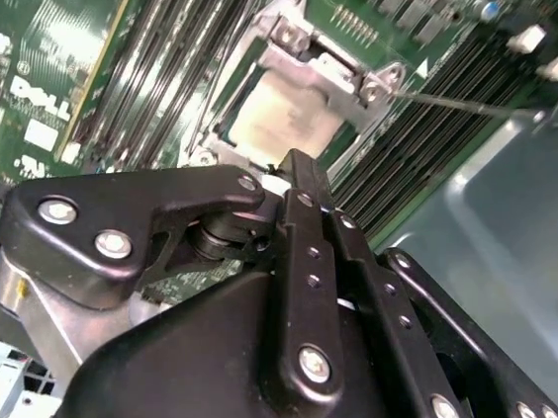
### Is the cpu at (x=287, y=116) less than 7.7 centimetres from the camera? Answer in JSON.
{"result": false}

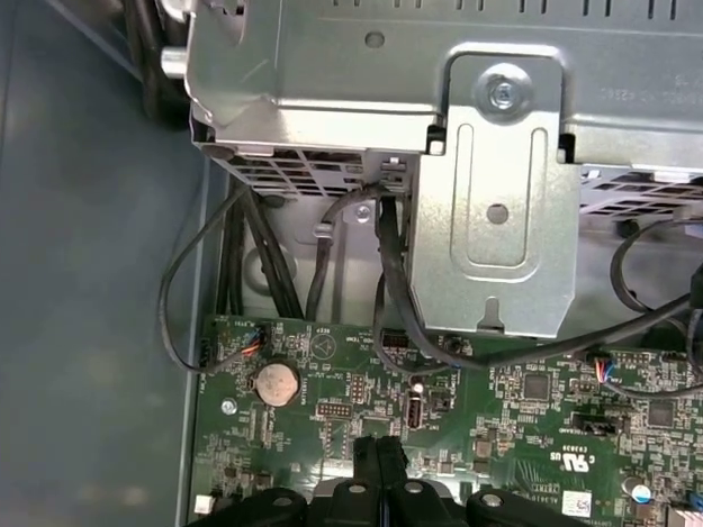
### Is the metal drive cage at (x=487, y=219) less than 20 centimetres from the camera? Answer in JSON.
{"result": true}

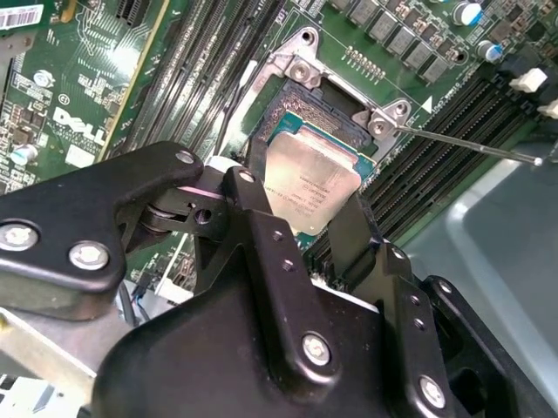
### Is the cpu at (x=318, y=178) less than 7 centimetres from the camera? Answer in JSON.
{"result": false}

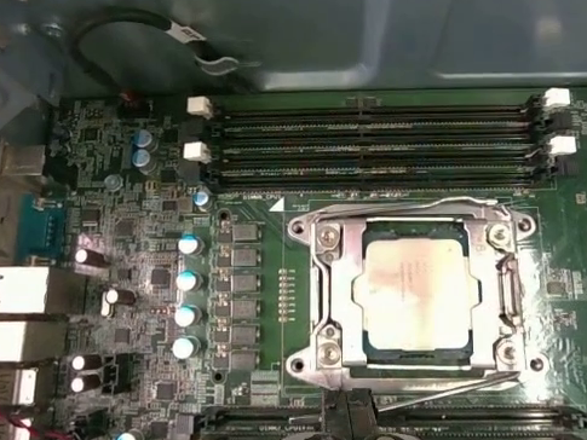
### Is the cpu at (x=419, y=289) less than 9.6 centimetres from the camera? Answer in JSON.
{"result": false}

